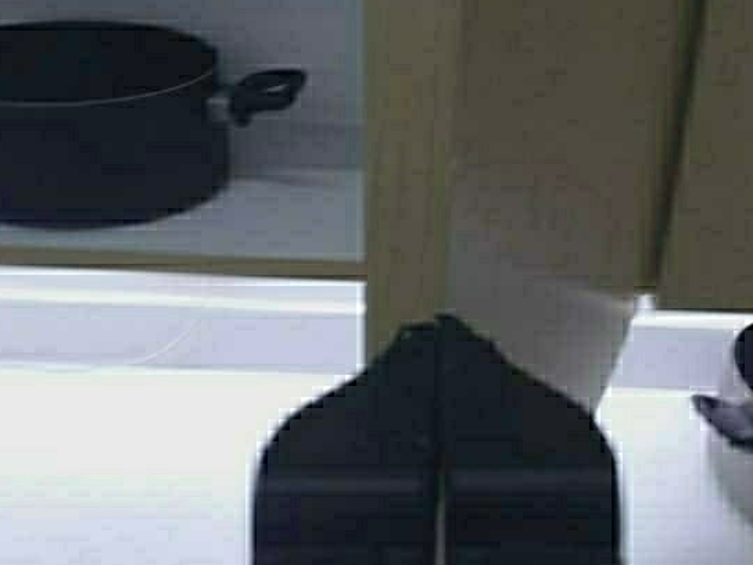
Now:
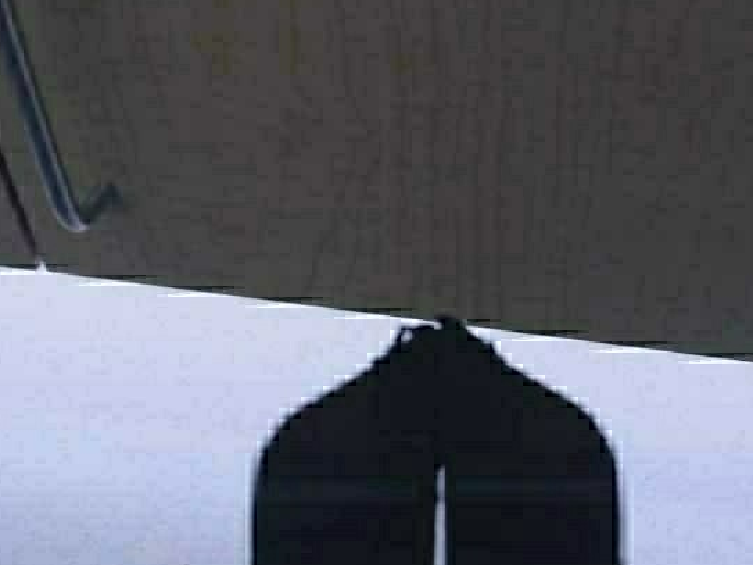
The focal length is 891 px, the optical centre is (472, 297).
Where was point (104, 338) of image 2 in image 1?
[51, 408]
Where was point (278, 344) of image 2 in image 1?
[188, 403]
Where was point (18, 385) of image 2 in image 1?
out of view
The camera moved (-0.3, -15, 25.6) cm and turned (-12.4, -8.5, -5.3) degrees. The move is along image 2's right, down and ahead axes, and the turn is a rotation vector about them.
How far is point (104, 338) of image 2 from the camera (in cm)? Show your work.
Same point in image 1: (51, 408)
Lens distortion: small
Without the rotation = (51, 408) rotated by (12.4, 8.5, 5.3) degrees = (204, 182)
Shift in y = 182 − 338 = -156 px
Pixels from centre = 182 − 297 = -115 px
Depth = (focal length × move down − pixels from centre × move ahead) / shift = (891 × (-15) − (-115) × 25.6) / (-156) = (-13365 − (-2944)) / (-156) = -10421 / (-156) = 66.8 cm
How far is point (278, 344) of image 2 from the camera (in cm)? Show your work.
Same point in image 1: (188, 403)
Lens distortion: small
Without the rotation = (188, 403) rotated by (12.4, 8.5, 5.3) degrees = (329, 189)
Shift in y = 189 − 344 = -155 px
Pixels from centre = 189 − 297 = -108 px
Depth = (focal length × move down − pixels from centre × move ahead) / shift = (891 × (-15) − (-108) × 25.6) / (-155) = (-13365 − (-2764.8)) / (-155) = -10600.2 / (-155) = 68.4 cm
